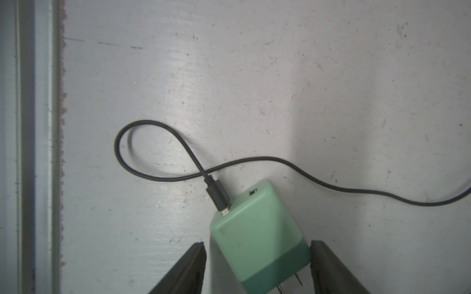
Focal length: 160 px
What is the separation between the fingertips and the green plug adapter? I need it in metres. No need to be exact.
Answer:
0.02 m.
